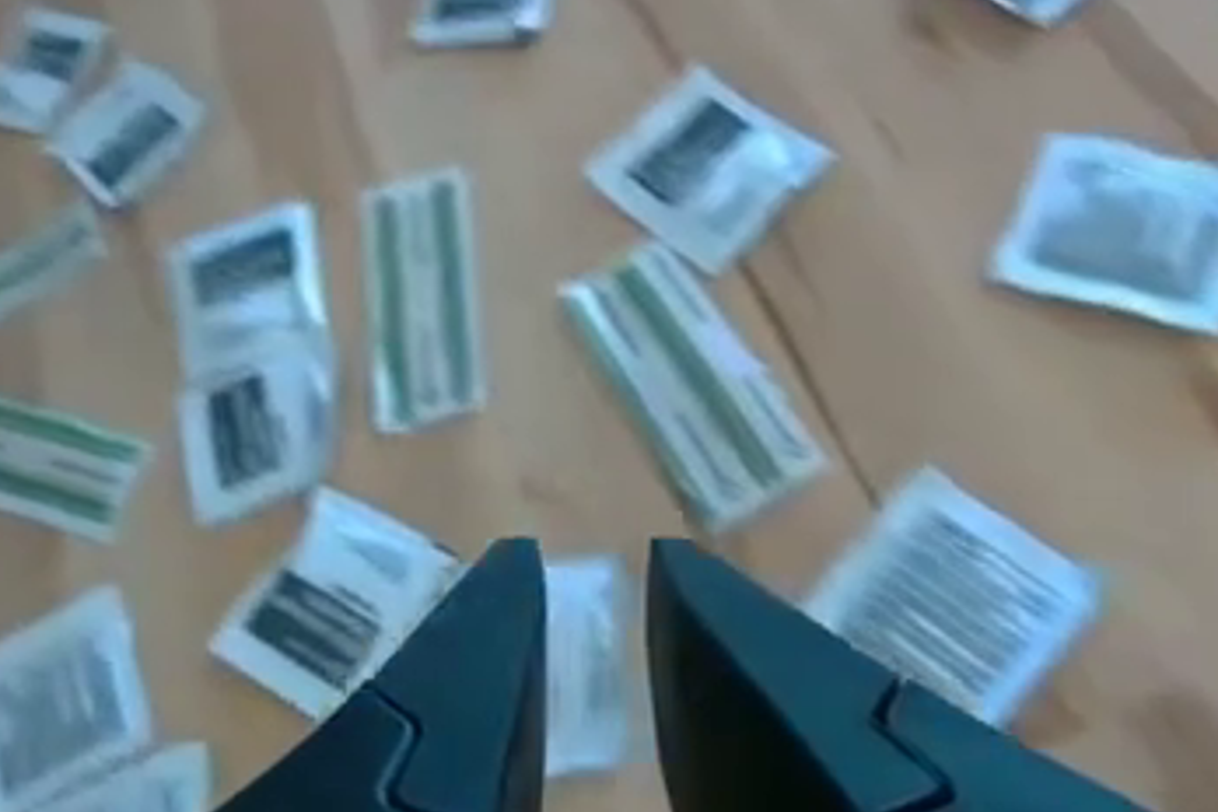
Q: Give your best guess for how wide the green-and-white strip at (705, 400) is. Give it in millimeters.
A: about 35 mm
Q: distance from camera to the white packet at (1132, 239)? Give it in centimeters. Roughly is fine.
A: about 29 cm
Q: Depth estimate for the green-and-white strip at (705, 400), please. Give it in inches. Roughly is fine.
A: about 12 in
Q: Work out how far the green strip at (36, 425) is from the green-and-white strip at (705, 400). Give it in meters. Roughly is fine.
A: about 0.22 m
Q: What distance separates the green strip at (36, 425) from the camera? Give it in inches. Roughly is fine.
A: about 15 in
